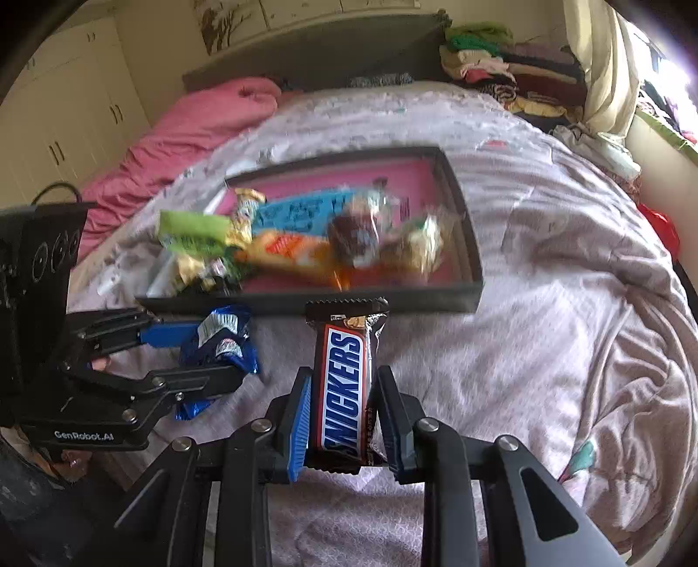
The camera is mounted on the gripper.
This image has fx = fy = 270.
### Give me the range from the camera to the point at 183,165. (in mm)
Around 601mm.

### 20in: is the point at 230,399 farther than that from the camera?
no

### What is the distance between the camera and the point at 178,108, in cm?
Estimated at 52.6cm.

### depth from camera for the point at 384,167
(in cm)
The depth is 29.2cm.

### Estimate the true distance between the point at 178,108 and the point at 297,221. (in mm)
Around 738mm.

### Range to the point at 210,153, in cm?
Somewhere near 65.1cm.

